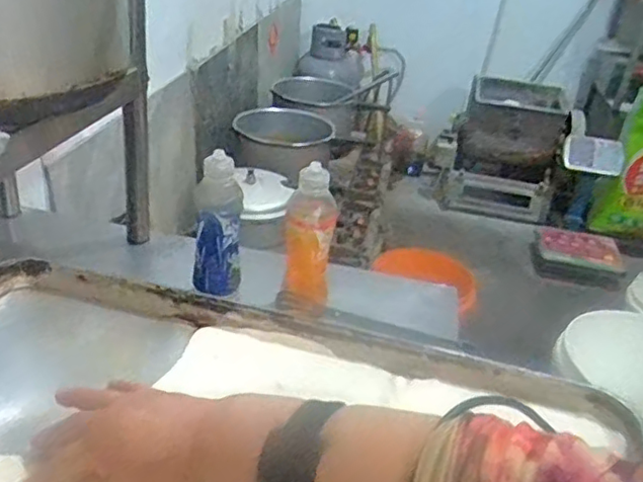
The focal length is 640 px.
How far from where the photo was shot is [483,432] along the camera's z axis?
0.315 m

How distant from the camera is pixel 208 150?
7.044 ft

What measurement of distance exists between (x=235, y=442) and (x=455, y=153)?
100.54 inches

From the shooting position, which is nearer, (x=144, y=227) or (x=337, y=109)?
(x=144, y=227)

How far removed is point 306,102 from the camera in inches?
95.17

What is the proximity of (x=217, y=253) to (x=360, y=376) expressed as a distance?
0.384 meters

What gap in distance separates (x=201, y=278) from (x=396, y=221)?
1.693 meters

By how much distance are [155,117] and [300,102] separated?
81.8 cm

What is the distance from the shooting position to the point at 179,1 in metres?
1.945

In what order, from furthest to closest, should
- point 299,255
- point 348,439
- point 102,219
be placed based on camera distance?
point 102,219
point 299,255
point 348,439

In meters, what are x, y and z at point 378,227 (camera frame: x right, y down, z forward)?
(0.214, -0.052, 2.439)

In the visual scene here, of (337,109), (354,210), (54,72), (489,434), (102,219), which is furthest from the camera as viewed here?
(354,210)

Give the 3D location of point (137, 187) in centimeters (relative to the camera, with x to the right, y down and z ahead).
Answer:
(-29.6, -8.5, 103.0)

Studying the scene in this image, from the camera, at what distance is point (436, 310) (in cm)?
97.2

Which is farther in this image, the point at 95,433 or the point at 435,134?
the point at 435,134

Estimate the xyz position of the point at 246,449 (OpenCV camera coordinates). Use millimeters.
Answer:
(-43, 118, 365)

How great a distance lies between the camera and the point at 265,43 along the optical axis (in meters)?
2.713

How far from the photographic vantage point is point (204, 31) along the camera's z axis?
2076mm

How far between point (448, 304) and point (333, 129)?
1295 mm

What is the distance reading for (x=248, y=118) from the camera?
2.203 m

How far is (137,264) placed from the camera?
106.8cm

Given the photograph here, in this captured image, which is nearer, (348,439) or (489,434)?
(489,434)

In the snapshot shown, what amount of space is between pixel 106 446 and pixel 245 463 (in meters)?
0.094
